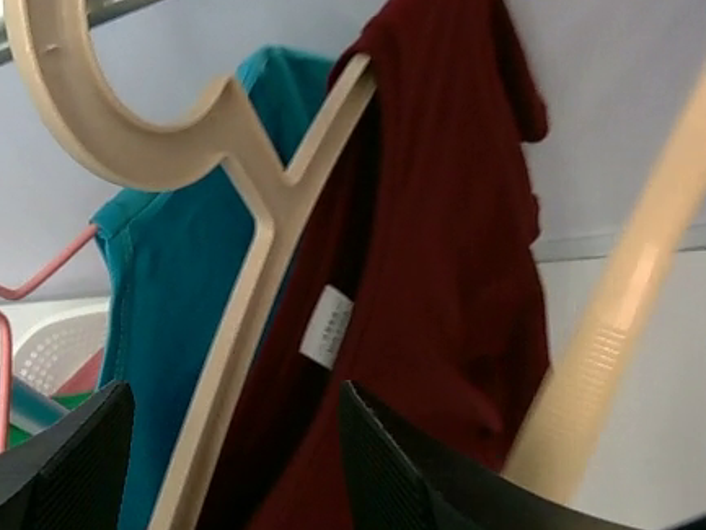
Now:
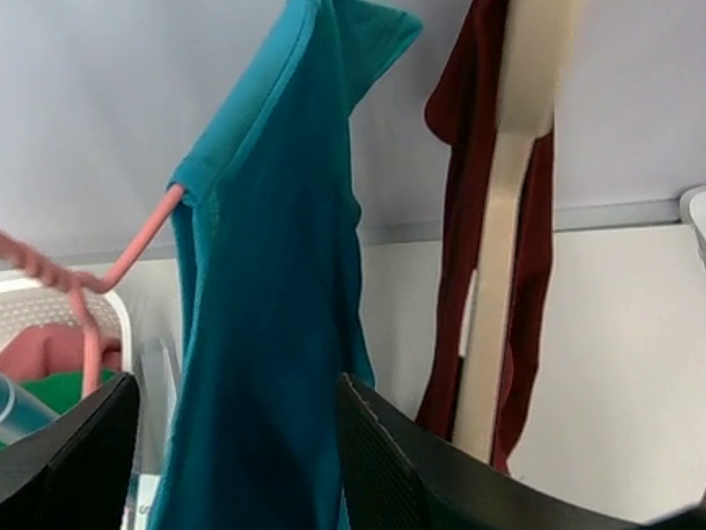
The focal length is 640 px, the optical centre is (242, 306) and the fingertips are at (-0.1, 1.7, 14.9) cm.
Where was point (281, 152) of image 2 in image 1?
[211, 194]
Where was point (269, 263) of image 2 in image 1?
[210, 283]
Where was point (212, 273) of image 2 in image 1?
[129, 289]
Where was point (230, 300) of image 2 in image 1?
[160, 311]
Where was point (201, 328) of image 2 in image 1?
[122, 339]
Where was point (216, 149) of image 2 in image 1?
[132, 196]
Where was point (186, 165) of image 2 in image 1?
[104, 209]
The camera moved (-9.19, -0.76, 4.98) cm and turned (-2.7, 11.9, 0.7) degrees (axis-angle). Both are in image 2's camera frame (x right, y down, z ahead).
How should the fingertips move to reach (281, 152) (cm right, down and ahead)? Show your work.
Same point in image 1: (211, 194)
Lens distortion: small
Without the rotation = (211, 194) rotated by (2.7, -11.9, -0.7) degrees = (72, 160)
Disparity in x = 72 − 281 = -209 px
Pixels from centre = 72 − 242 = -170 px
Depth = (focal length × move right − pixels from centre × move ahead) ÷ disparity = (640 × (-9.19) − (-170) × 4.98) ÷ (-209) = (-5881.6 − (-846.6)) ÷ (-209) = -5035 ÷ (-209) = 24.1 cm
Right of the camera = (x − centre x) × depth ÷ focal length = (281 − 242) × 24.1 ÷ 640 = 1.5 cm
Down from the camera = (y − centre y) × depth ÷ focal length = (152 − 306) × 24.1 ÷ 640 = -5.8 cm
From the fingertips = (right, down, depth) − fingertips = (1.5, -5.8, 24.1) − (-0.1, 1.7, 14.9) = (1.6, -7.5, 9.2) cm
If I closed now, would that point be between the fingertips? no
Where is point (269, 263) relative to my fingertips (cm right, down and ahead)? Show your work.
Same point in image 1: (210, 283)
Lens distortion: small
Without the rotation = (210, 283) rotated by (2.7, -11.9, -0.7) degrees = (73, 253)
Disparity in x = 73 − 269 = -196 px
Pixels from centre = 73 − 242 = -169 px
Depth = (focal length × move right − pixels from centre × move ahead) ÷ disparity = (640 × (-9.19) − (-169) × 4.98) ÷ (-196) = (-5881.6 − (-841.62)) ÷ (-196) = -5039.98 ÷ (-196) = 25.7 cm
Right of the camera = (x − centre x) × depth ÷ focal length = (269 − 242) × 25.7 ÷ 640 = 1.1 cm
Down from the camera = (y − centre y) × depth ÷ focal length = (263 − 306) × 25.7 ÷ 640 = -1.7 cm
From the fingertips = (right, down, depth) − fingertips = (1.1, -1.7, 25.7) − (-0.1, 1.7, 14.9) = (1.2, -3.4, 10.8) cm
If I closed now, would that point be between the fingertips? no
